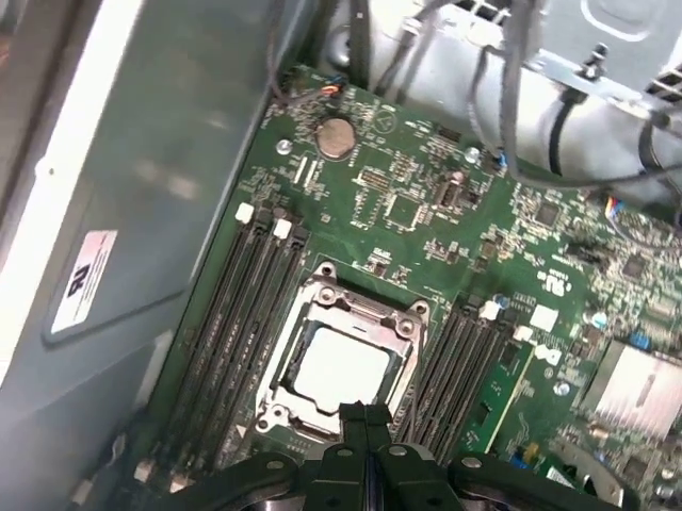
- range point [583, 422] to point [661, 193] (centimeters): 14.3
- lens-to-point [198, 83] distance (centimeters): 14.2
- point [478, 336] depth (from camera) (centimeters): 23.6
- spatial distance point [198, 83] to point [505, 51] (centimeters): 11.6
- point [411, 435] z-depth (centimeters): 24.1
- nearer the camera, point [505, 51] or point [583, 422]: point [505, 51]
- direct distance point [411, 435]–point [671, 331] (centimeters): 16.3
